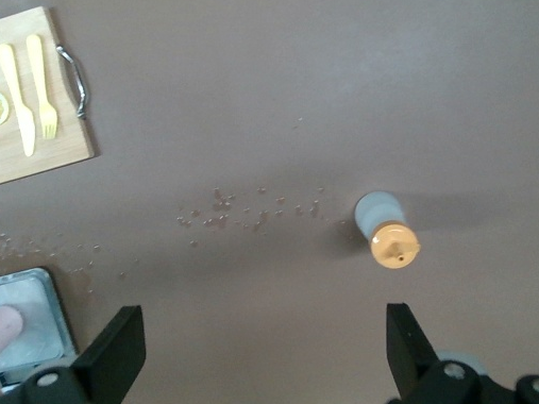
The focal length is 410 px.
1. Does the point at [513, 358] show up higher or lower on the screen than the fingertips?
lower
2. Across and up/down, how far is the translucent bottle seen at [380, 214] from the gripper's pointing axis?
right by 12.7 centimetres, down by 5.4 centimetres
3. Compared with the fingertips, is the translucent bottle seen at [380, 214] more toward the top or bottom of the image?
top
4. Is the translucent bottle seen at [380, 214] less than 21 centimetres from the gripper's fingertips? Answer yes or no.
no
